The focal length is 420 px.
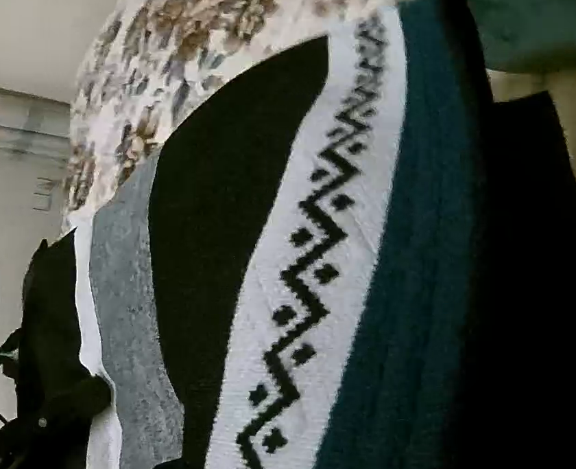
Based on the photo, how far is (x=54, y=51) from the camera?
107.9cm

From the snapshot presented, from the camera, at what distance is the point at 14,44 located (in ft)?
3.270

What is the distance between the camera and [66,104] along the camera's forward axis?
134.4cm

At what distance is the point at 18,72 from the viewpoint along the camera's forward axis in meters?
1.116

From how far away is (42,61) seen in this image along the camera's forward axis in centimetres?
110.9
